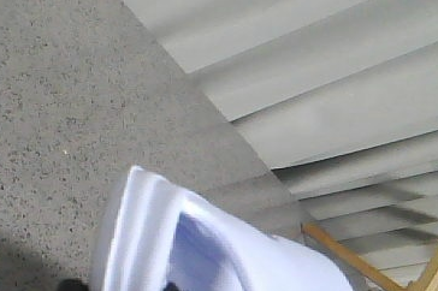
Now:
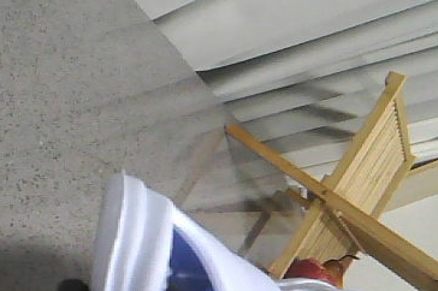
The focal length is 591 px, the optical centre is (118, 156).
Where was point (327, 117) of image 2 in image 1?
[410, 218]
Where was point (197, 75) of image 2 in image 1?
[273, 173]
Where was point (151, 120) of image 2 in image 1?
hidden
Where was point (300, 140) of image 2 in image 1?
[380, 240]
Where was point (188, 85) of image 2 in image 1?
[263, 183]
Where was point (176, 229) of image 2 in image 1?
moved
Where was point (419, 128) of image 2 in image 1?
out of view
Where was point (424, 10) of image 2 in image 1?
out of view
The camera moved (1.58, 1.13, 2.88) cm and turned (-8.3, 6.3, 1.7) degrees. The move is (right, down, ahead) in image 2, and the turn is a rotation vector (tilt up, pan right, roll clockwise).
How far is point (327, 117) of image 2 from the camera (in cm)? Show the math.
Same point in image 1: (410, 218)
Lens distortion: small
Corrected for the turn = (410, 218) rotated by (8.3, -6.3, -1.7) degrees = (332, 124)
Shift in y = 124 - 117 = 7 px, too small to triangulate
Depth by eye ≈ 114.6 cm
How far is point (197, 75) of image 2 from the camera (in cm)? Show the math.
Same point in image 1: (273, 173)
Lens distortion: small
Corrected for the turn = (273, 173) rotated by (8.3, -6.3, -1.7) degrees = (205, 84)
Shift in y = 84 - 75 = 9 px, too small to triangulate
Depth by eye ≈ 92.5 cm
